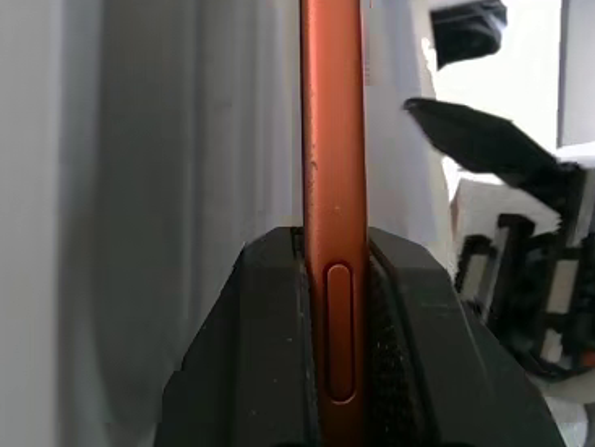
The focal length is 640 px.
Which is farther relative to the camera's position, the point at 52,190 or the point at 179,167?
the point at 179,167

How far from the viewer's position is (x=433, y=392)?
0.063m

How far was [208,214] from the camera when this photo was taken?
0.173m

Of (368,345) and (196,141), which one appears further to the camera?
(196,141)

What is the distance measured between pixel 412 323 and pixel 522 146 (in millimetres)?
179

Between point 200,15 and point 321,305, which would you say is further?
point 200,15

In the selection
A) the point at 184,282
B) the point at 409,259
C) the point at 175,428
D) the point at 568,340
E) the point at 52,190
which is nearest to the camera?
the point at 175,428

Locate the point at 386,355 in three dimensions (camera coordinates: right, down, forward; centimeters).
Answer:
(1.0, 1.5, 7.3)

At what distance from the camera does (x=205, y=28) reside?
7.20 inches

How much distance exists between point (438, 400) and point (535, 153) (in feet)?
0.626

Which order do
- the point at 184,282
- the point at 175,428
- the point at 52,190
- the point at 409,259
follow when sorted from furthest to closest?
1. the point at 184,282
2. the point at 52,190
3. the point at 409,259
4. the point at 175,428

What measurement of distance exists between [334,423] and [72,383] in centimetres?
5.4

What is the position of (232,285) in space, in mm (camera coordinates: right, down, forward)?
(-8, 8, 78)

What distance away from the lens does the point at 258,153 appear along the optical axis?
18.6 centimetres

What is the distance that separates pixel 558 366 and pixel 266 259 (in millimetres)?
176

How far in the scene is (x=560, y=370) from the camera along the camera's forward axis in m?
0.226

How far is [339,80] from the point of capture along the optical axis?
0.086 metres

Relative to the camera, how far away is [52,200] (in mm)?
110

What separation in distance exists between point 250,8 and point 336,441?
14.4 cm

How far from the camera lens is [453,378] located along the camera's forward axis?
65mm

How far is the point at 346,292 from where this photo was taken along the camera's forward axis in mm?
82

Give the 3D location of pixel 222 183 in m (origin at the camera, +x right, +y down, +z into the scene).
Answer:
(-0.021, -0.011, 0.179)

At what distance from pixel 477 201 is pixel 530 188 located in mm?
21
